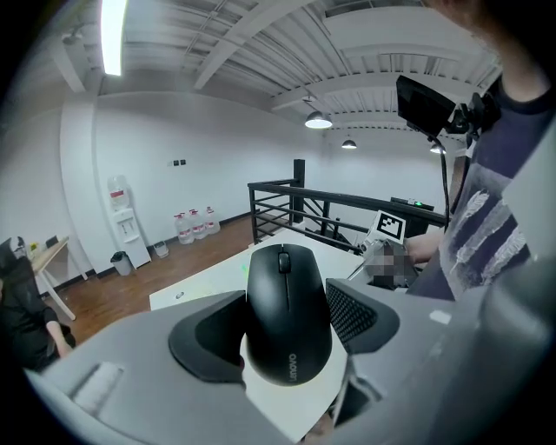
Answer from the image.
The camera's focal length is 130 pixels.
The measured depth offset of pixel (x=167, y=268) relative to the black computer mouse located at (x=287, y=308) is 1.31 metres.
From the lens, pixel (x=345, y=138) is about 4.31 metres away.
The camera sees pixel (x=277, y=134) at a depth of 3.24 metres.
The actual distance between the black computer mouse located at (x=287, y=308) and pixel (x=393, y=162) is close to 5.52 metres.
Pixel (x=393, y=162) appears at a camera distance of 3.47 metres.
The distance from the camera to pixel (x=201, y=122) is 1.88 metres.
